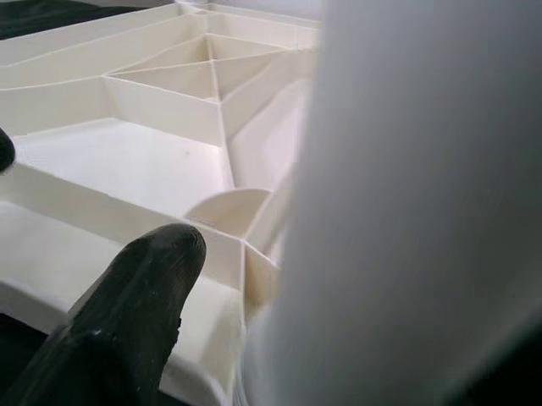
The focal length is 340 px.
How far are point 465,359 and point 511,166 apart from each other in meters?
0.048

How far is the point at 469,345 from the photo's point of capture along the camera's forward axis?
3.07 inches

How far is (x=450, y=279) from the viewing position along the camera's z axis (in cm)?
8.9

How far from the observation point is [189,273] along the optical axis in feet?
0.269

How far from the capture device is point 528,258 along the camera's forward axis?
76 millimetres

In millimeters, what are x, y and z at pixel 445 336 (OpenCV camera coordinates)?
(44, 35, 85)

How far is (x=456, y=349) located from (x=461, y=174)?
0.043m

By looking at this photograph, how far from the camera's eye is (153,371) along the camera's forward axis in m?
0.078

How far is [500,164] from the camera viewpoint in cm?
8.4

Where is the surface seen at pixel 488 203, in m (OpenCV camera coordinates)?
(0.055, 0.001, 0.086)

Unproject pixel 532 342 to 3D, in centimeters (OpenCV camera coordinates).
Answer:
(4.6, 2.5, 5.9)

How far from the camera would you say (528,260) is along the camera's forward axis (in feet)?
0.247

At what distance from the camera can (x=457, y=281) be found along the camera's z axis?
0.086 m

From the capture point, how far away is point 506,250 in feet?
0.260

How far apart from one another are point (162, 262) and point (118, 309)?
14 mm
